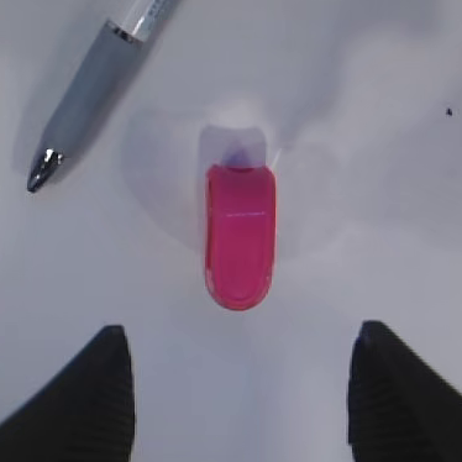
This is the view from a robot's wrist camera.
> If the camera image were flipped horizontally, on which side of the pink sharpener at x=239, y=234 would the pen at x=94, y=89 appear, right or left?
Right
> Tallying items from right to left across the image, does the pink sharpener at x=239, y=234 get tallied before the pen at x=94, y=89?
Yes
